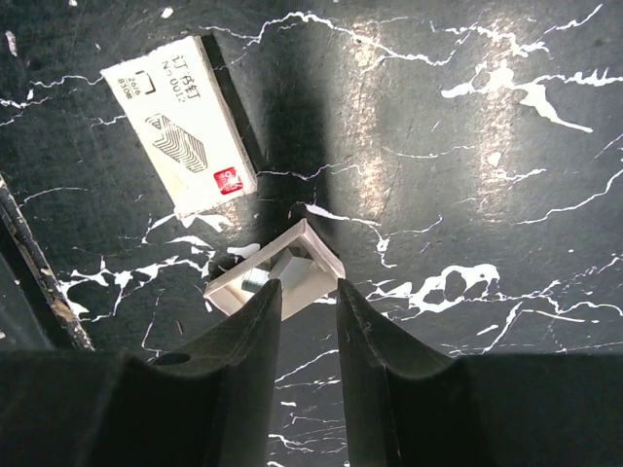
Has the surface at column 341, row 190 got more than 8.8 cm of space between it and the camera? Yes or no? Yes
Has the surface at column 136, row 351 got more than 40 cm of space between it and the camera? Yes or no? No
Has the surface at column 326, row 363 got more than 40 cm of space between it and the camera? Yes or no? No
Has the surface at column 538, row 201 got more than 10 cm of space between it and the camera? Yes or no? Yes
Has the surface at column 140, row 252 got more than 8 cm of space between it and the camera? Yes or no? Yes
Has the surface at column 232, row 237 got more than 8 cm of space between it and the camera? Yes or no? Yes
